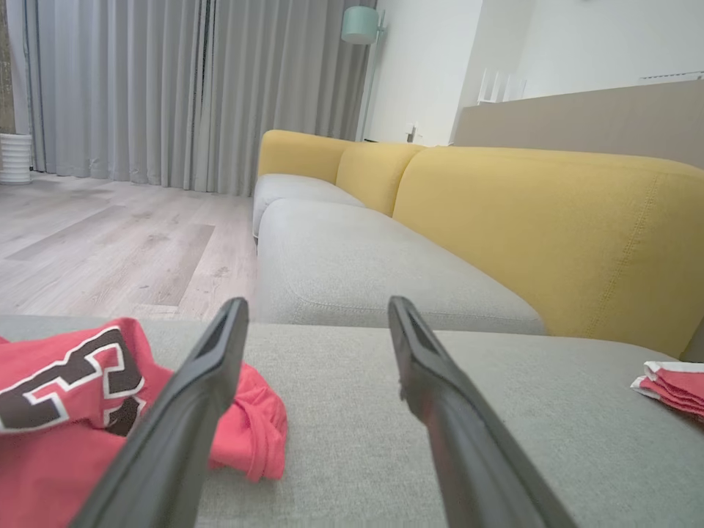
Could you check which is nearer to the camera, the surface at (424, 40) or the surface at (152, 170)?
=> the surface at (424, 40)
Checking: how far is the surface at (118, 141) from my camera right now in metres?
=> 3.11 m
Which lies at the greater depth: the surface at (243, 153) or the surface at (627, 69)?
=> the surface at (243, 153)
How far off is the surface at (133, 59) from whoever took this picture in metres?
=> 2.96 m
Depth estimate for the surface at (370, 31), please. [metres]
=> 2.91 m
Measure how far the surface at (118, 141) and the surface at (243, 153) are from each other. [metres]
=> 1.14 m
